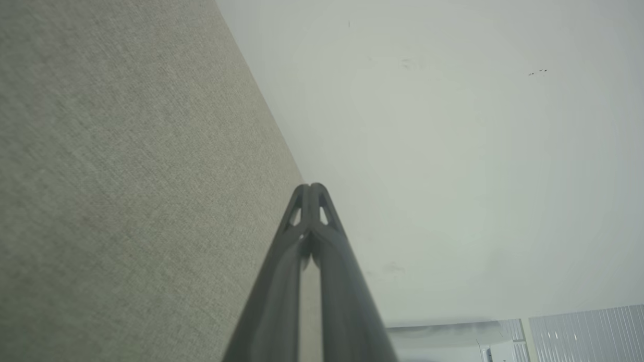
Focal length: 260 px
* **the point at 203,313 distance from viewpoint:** 191 millimeters
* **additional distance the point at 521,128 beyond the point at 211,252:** 390 millimeters
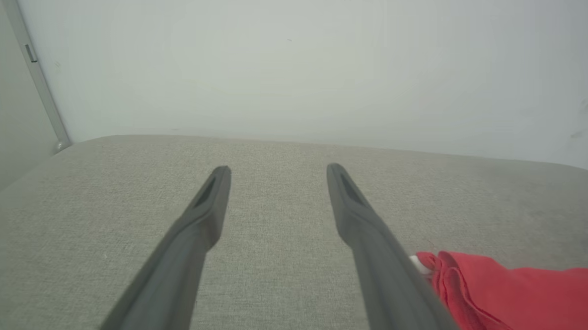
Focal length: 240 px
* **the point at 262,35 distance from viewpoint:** 503 millimeters
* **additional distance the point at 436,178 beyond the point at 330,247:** 131 millimeters
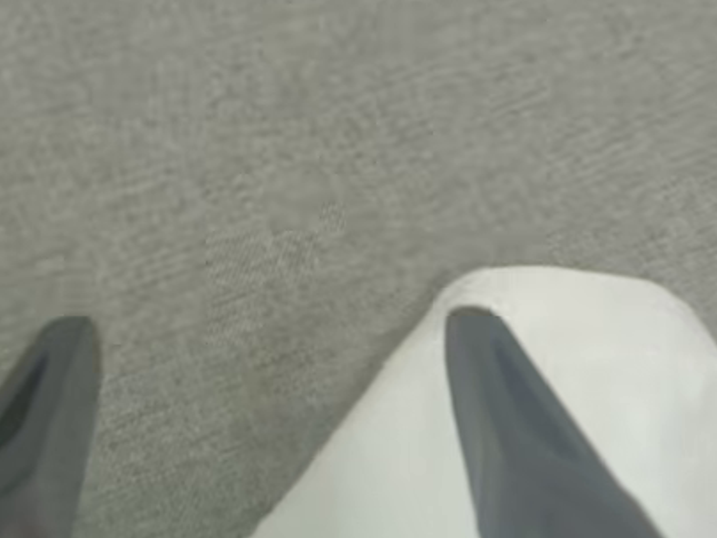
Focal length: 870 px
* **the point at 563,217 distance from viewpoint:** 191 millimeters
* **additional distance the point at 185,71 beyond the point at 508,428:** 97 millimeters
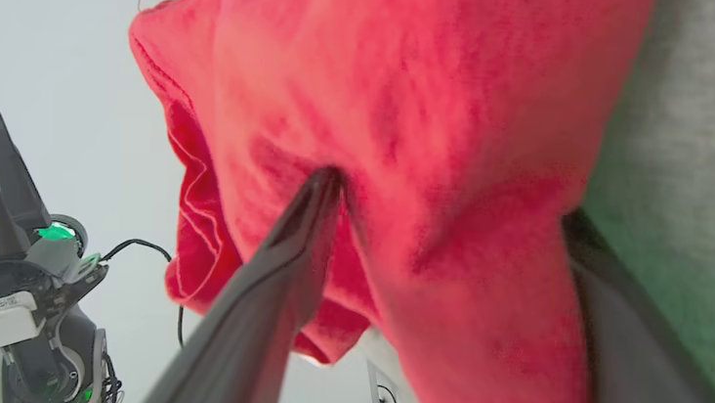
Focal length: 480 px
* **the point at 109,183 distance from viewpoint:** 847 millimeters
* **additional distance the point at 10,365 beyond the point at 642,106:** 233 millimeters
